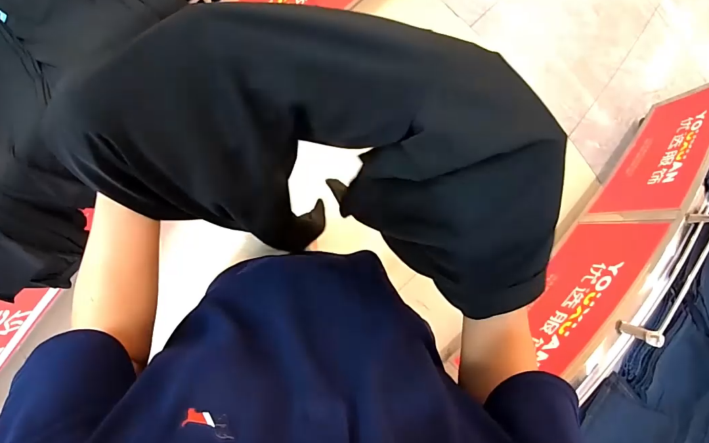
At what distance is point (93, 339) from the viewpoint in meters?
0.297

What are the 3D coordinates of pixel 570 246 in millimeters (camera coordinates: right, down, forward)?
(760, 77, 1308)

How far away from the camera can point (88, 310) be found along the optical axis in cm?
33.0

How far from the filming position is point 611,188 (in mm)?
1369

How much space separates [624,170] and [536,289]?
136.8cm

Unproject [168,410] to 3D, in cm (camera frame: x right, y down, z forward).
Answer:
(-11.9, 12.7, 23.6)

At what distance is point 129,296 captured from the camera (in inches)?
13.50

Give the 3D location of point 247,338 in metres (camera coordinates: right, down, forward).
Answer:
(-0.088, 0.098, 0.330)

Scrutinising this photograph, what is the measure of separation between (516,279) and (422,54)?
20.6 centimetres

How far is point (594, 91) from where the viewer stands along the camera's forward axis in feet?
5.044

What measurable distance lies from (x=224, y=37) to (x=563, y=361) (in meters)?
0.991

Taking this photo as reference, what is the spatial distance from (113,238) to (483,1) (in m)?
1.701

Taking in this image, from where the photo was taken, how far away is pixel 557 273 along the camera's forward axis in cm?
125.3

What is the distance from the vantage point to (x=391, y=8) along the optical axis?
1441 millimetres

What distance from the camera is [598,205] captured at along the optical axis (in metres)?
1.351

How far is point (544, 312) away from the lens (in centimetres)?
115.9
